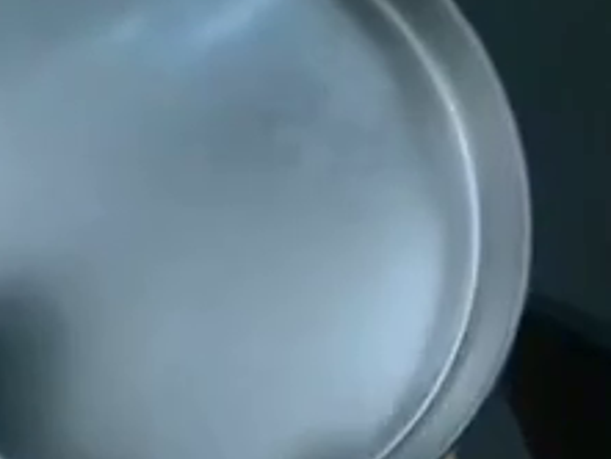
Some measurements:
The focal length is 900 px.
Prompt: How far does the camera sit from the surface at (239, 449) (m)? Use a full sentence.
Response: The distance from the camera to the surface at (239, 449) is 0.092 m.

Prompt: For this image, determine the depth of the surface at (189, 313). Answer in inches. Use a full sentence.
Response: The surface at (189, 313) appears at a camera distance of 3.7 in.

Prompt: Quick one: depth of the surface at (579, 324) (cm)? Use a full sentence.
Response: In camera coordinates, the surface at (579, 324) has a depth of 10.2 cm.

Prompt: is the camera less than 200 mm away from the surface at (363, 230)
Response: yes

